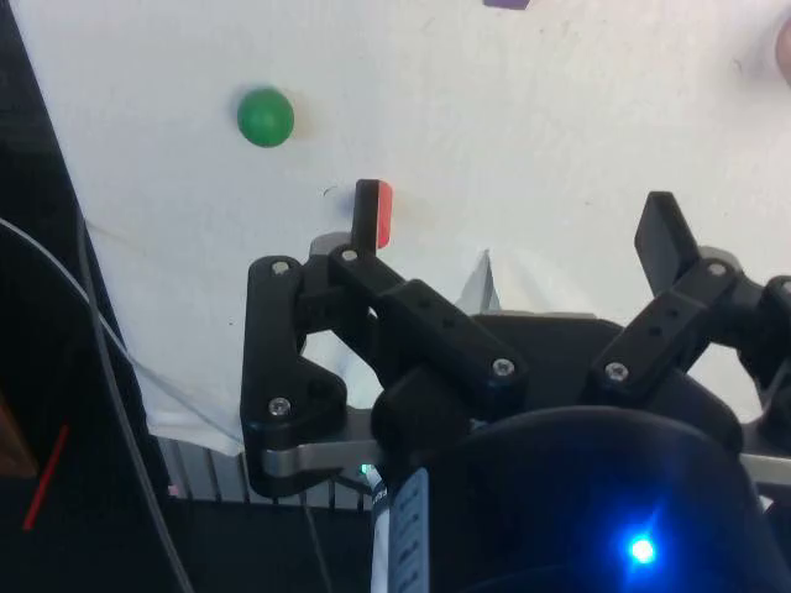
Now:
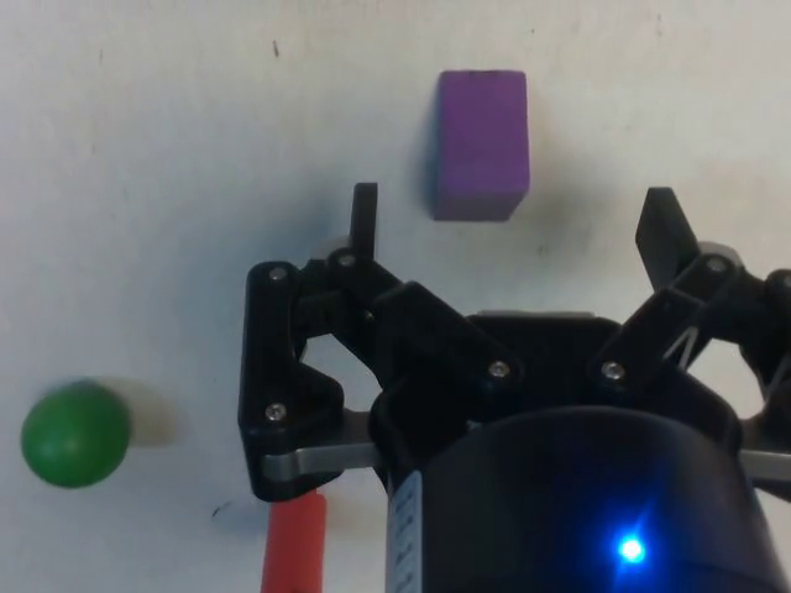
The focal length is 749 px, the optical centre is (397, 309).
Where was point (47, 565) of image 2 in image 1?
[216, 219]
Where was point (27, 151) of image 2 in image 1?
out of view
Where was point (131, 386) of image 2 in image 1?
[296, 95]
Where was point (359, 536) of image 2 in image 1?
[407, 222]
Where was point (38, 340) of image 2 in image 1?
[251, 57]
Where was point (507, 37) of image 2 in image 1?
out of view
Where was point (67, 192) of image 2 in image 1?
out of view
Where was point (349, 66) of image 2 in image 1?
out of view
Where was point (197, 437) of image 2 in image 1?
[325, 136]
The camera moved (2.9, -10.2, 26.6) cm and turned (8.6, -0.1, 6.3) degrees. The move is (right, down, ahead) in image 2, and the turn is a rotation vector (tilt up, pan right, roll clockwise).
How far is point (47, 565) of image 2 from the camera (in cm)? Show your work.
In image 1: (216, 219)
Lens distortion: small
With the camera's turn undone = (216, 219) rotated by (-8.6, 0.1, -6.3) degrees = (216, 352)
Parallax in y = 352 - 565 = -213 px
Pixels from centre = 352 - 309 = 43 px
Depth = (focal length × move down - pixels from centre × move ahead) / parallax = (749 × (-10.2) - 43 × 26.6) / (-213) = (-7639.8 - 1143.8) / (-213) = -8783.6 / (-213) = 41.2 cm
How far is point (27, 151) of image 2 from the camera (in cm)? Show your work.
In image 1: out of view, so can't triangulate
Depth ≈ 26.8 cm
